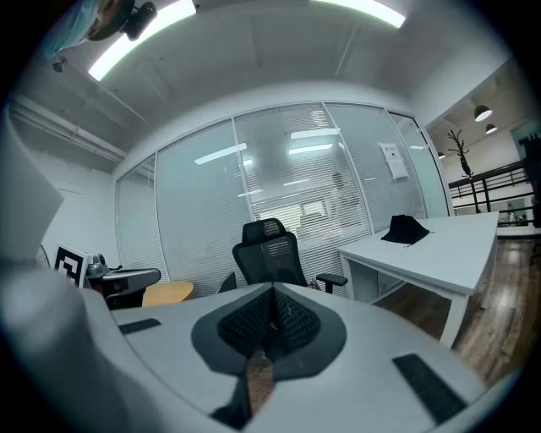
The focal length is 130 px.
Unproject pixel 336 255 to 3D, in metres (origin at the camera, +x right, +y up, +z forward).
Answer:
(0.593, -0.346, 1.063)

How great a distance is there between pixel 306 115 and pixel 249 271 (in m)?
1.682

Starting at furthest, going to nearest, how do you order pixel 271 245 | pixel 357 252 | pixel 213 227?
pixel 213 227, pixel 271 245, pixel 357 252

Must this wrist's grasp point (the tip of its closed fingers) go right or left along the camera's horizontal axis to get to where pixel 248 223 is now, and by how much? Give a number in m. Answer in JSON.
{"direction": "left", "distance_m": 0.171}

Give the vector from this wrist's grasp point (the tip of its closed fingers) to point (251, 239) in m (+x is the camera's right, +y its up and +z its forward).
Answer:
(-0.148, -0.117, 0.867)

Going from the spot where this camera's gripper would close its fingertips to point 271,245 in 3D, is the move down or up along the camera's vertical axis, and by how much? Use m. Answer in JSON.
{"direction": "down", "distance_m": 0.173}

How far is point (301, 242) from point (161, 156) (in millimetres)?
1928

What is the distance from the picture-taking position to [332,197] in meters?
1.109

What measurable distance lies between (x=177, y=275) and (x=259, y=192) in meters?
1.211

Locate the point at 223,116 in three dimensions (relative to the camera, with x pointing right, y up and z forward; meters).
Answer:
(-0.569, 1.206, 1.230)

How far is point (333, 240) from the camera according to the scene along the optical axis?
1.077 meters

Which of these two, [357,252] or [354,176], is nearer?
[357,252]

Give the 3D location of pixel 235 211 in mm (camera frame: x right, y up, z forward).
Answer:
(-328, 62, 1136)

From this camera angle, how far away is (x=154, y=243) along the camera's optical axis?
1135 millimetres

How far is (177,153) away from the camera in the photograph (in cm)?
122.2

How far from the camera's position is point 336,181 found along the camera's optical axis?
111.9cm

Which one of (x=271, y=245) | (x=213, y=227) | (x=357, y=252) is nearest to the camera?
(x=357, y=252)

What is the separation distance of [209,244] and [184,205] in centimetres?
49.3

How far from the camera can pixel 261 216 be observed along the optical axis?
1121mm

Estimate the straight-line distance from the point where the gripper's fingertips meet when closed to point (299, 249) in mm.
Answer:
1035

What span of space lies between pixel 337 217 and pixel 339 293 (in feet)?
2.358

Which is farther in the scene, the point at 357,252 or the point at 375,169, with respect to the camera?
the point at 375,169

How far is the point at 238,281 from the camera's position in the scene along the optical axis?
1080mm

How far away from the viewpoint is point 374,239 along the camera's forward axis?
2.938 feet

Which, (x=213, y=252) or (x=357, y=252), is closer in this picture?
(x=357, y=252)

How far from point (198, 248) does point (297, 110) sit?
1839mm

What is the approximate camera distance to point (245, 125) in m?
1.210
